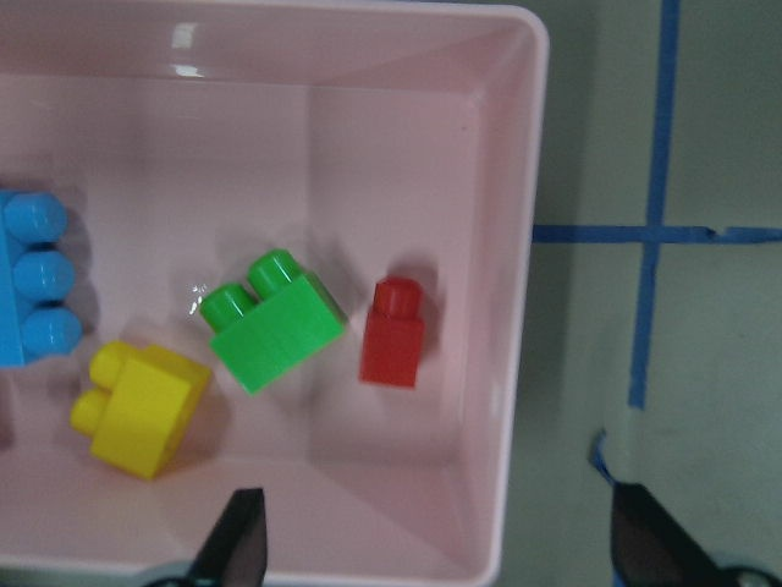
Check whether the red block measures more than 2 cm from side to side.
yes
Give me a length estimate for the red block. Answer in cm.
Judging from the image, the red block is about 6.0 cm long.
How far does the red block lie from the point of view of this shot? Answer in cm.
The red block lies at roughly 30.6 cm from the camera.
